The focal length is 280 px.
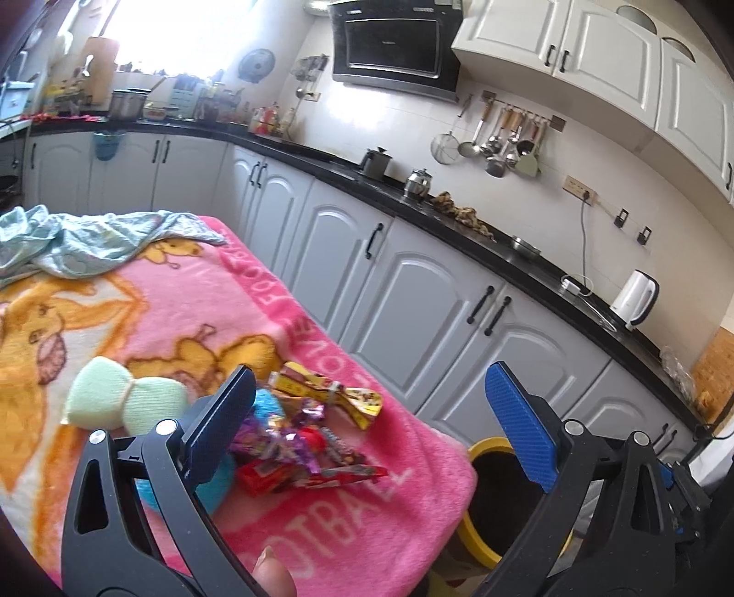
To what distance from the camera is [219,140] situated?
1324 mm

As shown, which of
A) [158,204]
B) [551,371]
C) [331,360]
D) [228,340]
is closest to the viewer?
[228,340]

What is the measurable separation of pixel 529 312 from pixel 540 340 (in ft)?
0.285

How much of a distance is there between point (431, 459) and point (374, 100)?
1774mm

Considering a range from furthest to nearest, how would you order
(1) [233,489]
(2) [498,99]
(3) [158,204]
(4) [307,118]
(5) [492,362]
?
(4) [307,118], (3) [158,204], (2) [498,99], (5) [492,362], (1) [233,489]

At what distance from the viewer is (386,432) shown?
304mm

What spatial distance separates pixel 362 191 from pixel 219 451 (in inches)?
36.44

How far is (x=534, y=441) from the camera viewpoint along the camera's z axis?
6.9 cm

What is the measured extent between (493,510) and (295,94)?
2537 mm

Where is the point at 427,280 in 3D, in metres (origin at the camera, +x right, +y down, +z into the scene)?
(0.183, -0.035, 0.838)

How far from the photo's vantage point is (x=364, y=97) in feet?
4.798

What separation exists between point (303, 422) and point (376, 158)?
53.11 inches

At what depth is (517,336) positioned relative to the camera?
0.701 m

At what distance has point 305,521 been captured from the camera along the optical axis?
18.0cm

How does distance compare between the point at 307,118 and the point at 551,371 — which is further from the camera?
the point at 307,118

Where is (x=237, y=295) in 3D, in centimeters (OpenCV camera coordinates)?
(-20.9, 0.5, 42.3)

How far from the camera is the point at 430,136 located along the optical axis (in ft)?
4.225

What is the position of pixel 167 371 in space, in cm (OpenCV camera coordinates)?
(-22.2, 8.8, 24.7)

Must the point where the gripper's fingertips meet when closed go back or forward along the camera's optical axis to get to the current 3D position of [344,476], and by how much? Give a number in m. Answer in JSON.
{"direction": "forward", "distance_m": 0.091}

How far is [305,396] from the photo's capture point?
0.300m

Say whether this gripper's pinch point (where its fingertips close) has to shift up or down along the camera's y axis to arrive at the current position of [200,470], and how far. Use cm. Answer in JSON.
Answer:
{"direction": "down", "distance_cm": 1.7}

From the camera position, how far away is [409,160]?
1377mm

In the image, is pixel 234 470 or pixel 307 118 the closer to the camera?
pixel 234 470

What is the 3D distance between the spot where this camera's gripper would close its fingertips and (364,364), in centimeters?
93.4

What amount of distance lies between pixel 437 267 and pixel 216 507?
778mm

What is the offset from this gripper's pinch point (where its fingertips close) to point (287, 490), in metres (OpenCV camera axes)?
(-0.072, 0.144, 0.071)

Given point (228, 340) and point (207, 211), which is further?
point (207, 211)
